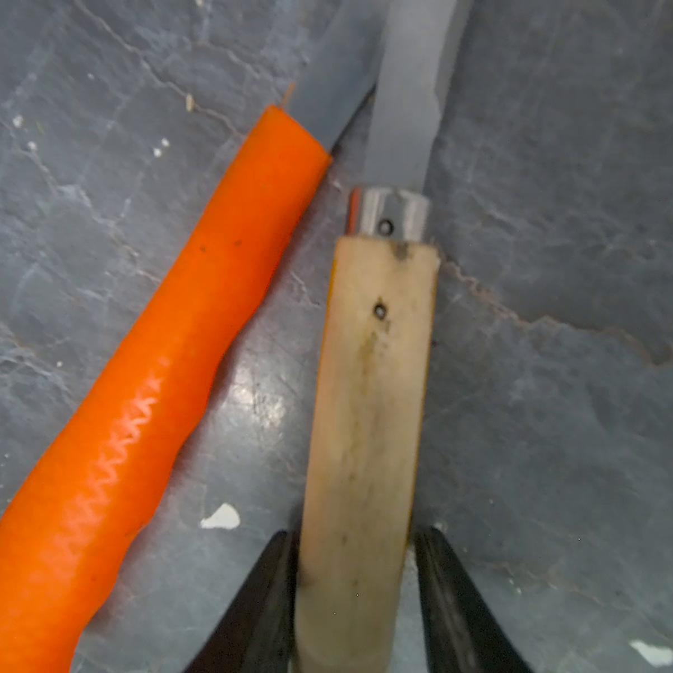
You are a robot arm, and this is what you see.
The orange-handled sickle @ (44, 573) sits 70 millimeters from the gripper's fingertips.
